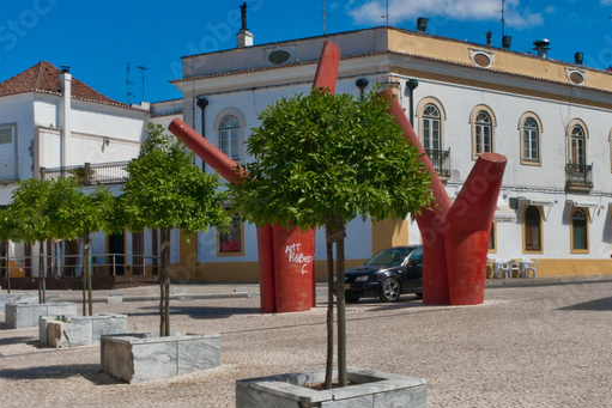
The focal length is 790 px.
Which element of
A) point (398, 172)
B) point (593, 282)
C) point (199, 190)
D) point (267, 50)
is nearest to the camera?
point (398, 172)

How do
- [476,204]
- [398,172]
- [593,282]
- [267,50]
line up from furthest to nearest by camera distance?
1. [267,50]
2. [593,282]
3. [476,204]
4. [398,172]

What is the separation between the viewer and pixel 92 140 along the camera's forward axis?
39741 mm

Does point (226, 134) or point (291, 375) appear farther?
point (226, 134)

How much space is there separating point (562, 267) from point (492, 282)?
7111 mm

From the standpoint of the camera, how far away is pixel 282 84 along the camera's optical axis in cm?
3007

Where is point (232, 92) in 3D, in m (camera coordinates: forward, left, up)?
(30.84, 2.82, 4.29)

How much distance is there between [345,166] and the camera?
5.36 metres

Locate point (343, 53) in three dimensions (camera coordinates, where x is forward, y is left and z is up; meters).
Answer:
(29.61, -1.38, 5.57)

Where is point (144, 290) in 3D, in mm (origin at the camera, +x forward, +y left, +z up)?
(26730, 5509, -2944)

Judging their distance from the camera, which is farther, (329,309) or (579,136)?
(579,136)

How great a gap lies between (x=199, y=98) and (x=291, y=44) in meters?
4.17

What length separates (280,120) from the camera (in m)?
5.58

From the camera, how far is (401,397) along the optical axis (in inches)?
209

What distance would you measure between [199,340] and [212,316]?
23.7ft

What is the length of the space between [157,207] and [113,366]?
183 cm

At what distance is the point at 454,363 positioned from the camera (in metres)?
8.58

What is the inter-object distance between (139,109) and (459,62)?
756 inches

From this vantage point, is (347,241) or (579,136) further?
(579,136)

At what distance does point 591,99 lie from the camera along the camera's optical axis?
34352mm

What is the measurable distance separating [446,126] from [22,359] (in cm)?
2244

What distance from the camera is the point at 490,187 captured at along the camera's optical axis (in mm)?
14938

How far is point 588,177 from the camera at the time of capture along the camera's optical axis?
33.8m
